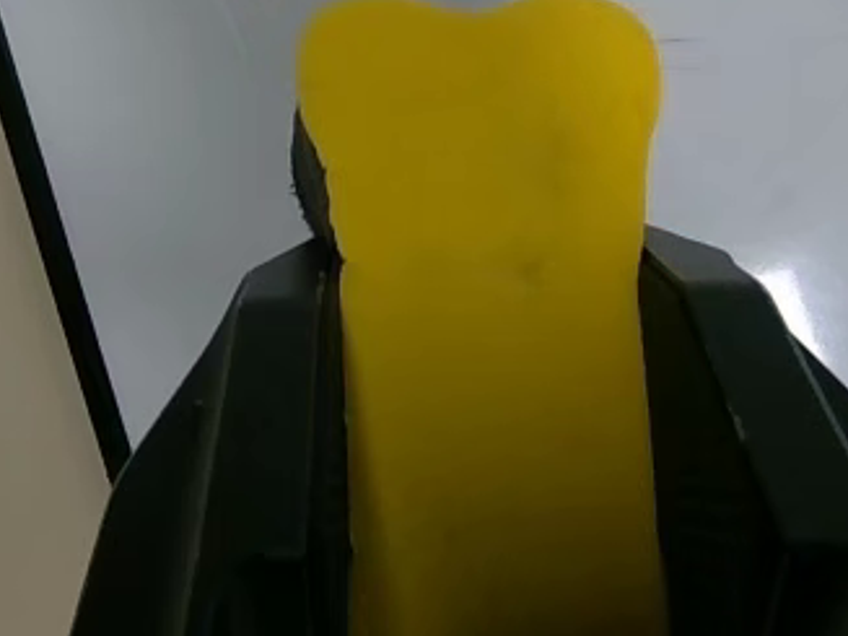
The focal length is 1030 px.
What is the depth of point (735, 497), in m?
0.064
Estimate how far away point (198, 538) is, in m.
0.062
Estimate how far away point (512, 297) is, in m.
0.081
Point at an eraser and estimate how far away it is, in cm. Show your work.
Pixel: (499, 338)
Opposite edges: (350, 401), (645, 386)
Span in pixels = √((645 - 350)² + (401 - 386)²) = 295 px
True span ≈ 2.3 cm
Depth = focal length × true span / span in pixels = 1030 × 2.3 / 295 = 8.0 cm
